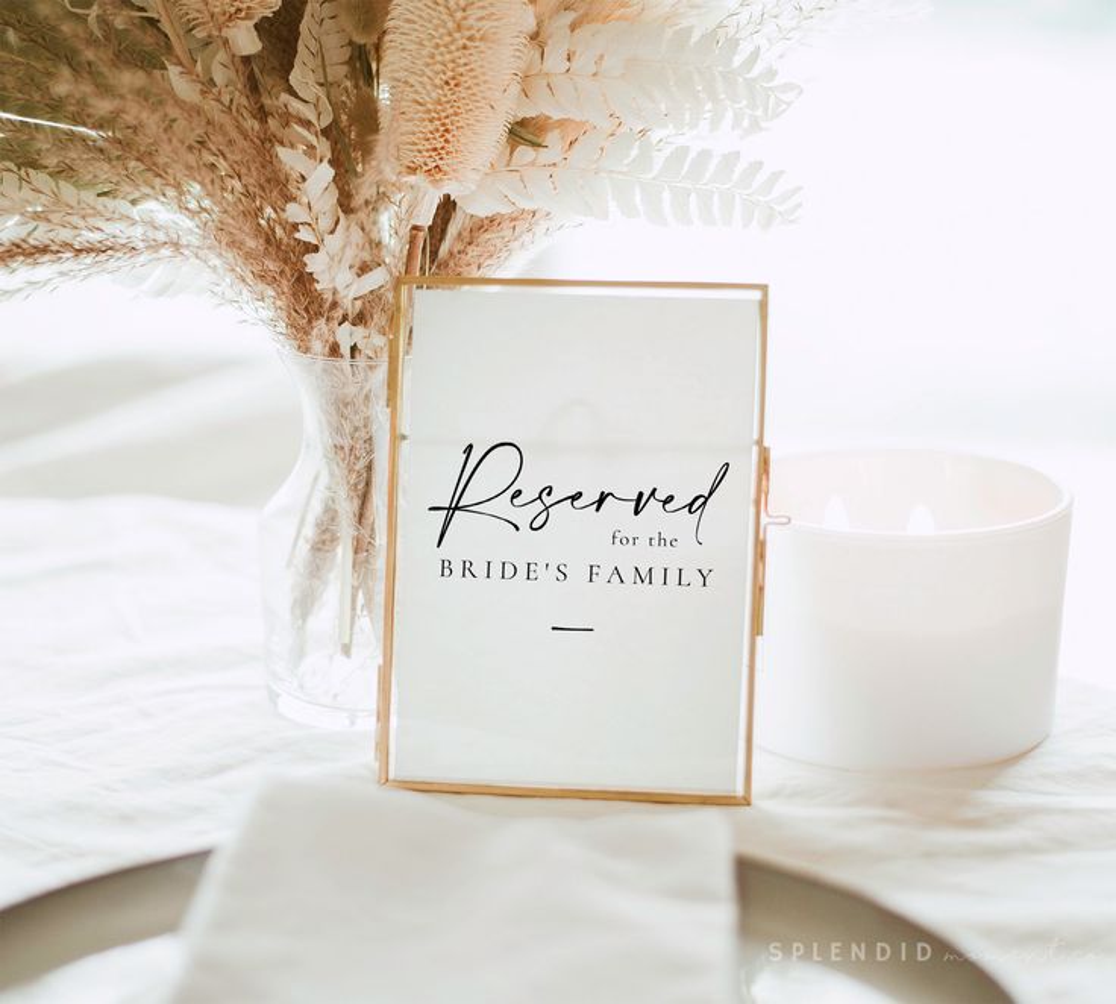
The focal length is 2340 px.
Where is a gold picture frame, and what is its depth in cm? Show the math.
Position in the image: (390, 558)
Endpoints: (554, 281), (576, 795)
Size in the image = √((576 − 554)² + (795 − 281)²) = 514 px
True size ≈ 18.6 cm
Depth = focal length × true size ÷ size in the image = 2340 × 18.6 ÷ 514 = 84.7 cm
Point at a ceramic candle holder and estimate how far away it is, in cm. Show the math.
Position in the image: (912, 608)
Endpoints: (845, 766), (972, 457)
Size in the image = √((972 − 845)² + (766 − 457)²) = 334 px
True size ≈ 12.4 cm
Depth = focal length × true size ÷ size in the image = 2340 × 12.4 ÷ 334 = 86.9 cm
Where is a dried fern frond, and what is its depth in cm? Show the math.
Position in the image: (636, 182)
Endpoints: (463, 197), (796, 191)
Size in the image = √((796 − 463)² + (197 − 191)²) = 333 px
True size ≈ 11.6 cm
Depth = focal length × true size ÷ size in the image = 2340 × 11.6 ÷ 333 = 81.5 cm
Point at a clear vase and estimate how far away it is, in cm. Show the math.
Position in the image: (328, 546)
Endpoints: (319, 722), (340, 361)
Size in the image = √((340 − 319)² + (722 − 361)²) = 362 px
True size ≈ 14.0 cm
Depth = focal length × true size ÷ size in the image = 2340 × 14.0 ÷ 362 = 90.5 cm
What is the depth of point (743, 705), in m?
0.845
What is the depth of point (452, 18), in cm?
75.9
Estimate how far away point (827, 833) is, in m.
0.839
